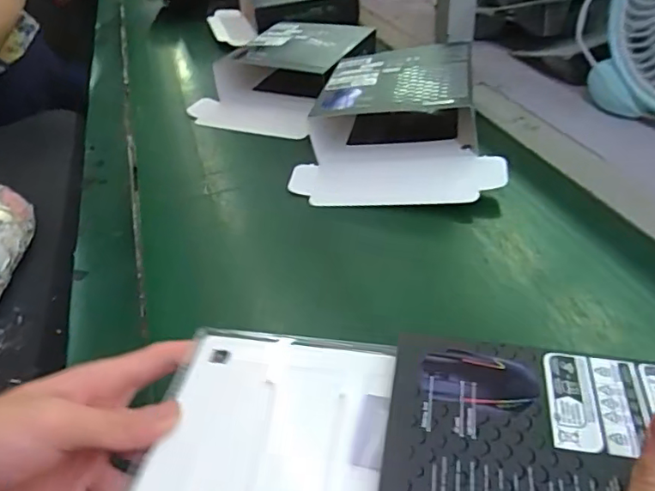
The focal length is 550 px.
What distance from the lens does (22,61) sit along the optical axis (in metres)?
0.886

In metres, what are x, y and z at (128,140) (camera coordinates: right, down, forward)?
(-0.240, -0.127, 0.659)

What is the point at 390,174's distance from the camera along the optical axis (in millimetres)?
527

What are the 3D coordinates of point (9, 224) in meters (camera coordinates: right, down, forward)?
(-0.277, -0.018, 0.474)

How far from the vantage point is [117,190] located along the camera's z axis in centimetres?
57.7

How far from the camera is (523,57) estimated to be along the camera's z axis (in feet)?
2.502

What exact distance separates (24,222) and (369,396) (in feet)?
1.231

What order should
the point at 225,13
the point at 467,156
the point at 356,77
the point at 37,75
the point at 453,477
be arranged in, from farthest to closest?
the point at 225,13
the point at 37,75
the point at 356,77
the point at 467,156
the point at 453,477

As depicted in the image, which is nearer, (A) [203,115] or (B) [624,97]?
(B) [624,97]

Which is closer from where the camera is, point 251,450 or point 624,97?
point 251,450

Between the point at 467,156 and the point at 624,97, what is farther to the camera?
the point at 624,97

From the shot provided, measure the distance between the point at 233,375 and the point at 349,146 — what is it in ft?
1.153

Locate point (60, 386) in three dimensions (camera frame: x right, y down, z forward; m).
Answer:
(-0.129, 0.068, 0.263)

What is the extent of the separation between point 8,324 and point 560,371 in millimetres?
410

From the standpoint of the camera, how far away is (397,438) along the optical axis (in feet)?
0.839

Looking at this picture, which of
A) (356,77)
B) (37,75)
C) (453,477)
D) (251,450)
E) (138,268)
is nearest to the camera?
(453,477)

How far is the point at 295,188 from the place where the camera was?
1.772 feet

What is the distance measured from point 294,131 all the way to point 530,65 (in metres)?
0.347

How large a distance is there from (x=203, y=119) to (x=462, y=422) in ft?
1.753

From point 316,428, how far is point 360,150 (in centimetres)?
36.3

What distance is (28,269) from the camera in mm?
547

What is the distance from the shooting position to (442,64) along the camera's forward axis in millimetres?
590

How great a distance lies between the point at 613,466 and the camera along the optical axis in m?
0.240
